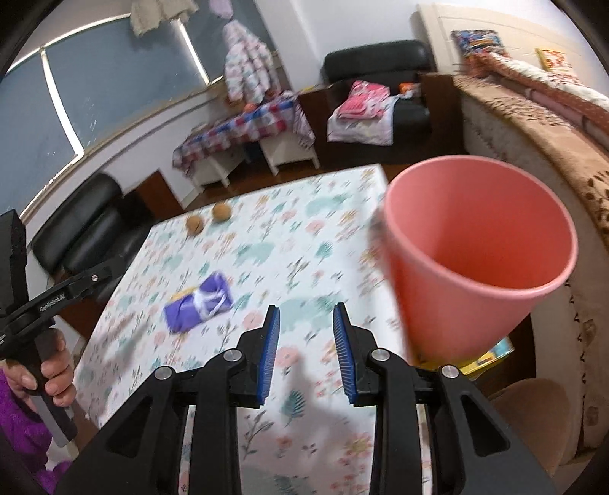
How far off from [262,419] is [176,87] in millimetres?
2577

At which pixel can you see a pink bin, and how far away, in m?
(476, 244), 0.290 m

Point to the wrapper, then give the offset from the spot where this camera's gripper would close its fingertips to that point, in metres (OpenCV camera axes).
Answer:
(200, 302), offset (-0.113, 0.018, 0.098)

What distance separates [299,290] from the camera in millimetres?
234

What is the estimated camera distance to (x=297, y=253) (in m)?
0.274

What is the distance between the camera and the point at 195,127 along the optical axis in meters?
1.931

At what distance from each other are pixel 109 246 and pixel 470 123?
6.913 feet

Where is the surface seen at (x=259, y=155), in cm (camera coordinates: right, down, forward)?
(-44.1, -91.6, 209.6)

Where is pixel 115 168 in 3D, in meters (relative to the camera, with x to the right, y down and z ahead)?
(-1.477, -0.637, 1.285)

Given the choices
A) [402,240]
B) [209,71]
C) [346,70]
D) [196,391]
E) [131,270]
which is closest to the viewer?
[196,391]

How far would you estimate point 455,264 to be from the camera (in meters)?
0.335

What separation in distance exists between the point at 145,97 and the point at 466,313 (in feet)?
7.832

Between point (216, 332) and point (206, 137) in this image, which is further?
point (206, 137)

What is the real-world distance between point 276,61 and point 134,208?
1.629 meters

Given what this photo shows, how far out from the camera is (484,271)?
0.299 metres

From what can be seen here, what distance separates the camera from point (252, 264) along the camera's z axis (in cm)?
28.7

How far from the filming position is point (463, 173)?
0.251m

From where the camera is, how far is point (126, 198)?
100.3 centimetres

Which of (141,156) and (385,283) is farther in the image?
(141,156)
